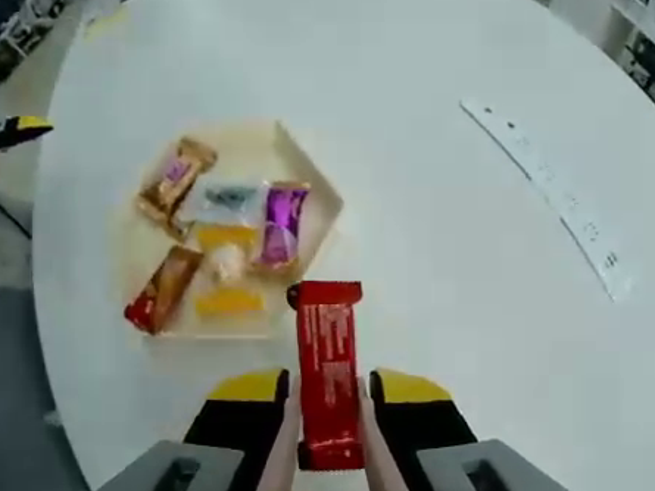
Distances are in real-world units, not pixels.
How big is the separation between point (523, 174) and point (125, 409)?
18.42 inches

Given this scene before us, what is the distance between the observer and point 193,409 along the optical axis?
21.6cm

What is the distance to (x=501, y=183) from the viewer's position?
11.24 inches

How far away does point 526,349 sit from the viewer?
22.2 cm

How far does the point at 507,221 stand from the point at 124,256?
38.4 cm

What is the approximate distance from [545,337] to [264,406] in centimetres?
26.1

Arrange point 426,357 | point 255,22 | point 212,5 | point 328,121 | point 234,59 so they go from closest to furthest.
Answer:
point 426,357 → point 328,121 → point 234,59 → point 255,22 → point 212,5

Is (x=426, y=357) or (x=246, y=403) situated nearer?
(x=246, y=403)

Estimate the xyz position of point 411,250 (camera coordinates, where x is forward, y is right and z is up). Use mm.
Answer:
(262, 72, -5)

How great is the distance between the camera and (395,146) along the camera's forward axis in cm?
30.6

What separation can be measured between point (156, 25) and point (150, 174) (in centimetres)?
49.2

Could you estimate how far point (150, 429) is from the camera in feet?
0.679

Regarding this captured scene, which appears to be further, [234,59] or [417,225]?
[234,59]

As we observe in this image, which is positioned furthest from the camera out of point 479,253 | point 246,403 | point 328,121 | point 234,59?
point 234,59

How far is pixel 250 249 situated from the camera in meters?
0.246

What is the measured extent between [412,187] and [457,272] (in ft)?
0.299

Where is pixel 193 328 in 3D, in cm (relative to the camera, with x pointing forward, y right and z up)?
(23.6, -11.1, -6.9)

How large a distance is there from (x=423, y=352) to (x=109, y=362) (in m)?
0.285

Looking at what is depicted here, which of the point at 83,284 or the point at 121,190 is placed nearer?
the point at 83,284

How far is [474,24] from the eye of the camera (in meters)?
0.419

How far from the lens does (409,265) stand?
0.844ft

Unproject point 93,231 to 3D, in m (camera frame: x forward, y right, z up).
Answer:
(0.284, -0.268, 0.014)

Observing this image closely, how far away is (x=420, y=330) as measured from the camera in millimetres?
236
